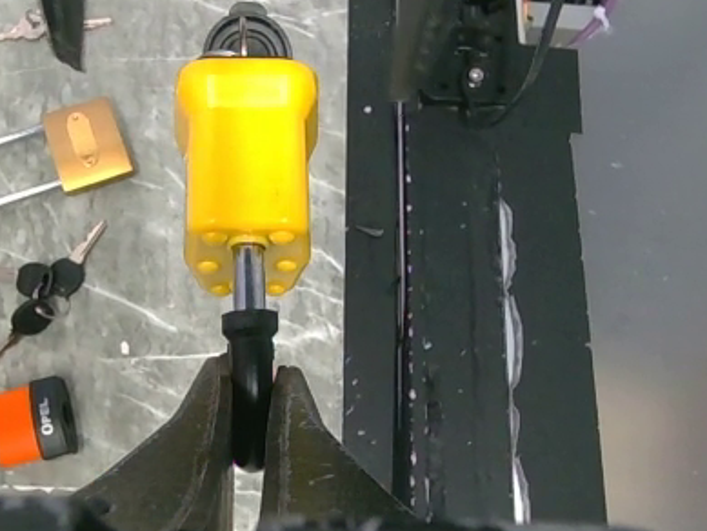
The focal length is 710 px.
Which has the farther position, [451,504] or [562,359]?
[562,359]

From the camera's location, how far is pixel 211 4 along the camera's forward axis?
0.500 metres

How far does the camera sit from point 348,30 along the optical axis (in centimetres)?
51.0

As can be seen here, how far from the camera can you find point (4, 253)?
427mm

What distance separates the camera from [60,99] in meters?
0.463

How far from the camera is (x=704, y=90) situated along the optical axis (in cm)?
52.9

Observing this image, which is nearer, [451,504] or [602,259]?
[451,504]

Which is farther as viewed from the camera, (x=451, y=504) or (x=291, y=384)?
(x=451, y=504)

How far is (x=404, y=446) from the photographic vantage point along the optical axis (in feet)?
1.408

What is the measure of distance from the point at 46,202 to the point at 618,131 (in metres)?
0.386

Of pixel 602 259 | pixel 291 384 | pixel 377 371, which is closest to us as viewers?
pixel 291 384

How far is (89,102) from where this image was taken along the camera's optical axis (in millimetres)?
451

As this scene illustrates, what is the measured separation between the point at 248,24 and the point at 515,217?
34.4cm

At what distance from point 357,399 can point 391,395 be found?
0.022 m

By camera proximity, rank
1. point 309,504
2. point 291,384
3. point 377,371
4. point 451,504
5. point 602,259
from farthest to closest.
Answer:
1. point 602,259
2. point 377,371
3. point 451,504
4. point 291,384
5. point 309,504

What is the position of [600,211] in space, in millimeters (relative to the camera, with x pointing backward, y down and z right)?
(-487, -35, 162)

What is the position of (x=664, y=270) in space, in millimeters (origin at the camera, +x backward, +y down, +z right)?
(-482, 3, 202)

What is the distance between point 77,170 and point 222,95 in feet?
1.113

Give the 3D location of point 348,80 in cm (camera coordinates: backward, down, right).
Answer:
(-50.0, -12.7, -0.5)

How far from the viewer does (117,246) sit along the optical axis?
43.9 cm

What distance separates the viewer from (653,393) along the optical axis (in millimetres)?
455

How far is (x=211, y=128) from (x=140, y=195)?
1.109 ft

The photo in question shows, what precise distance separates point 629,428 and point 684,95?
241 mm
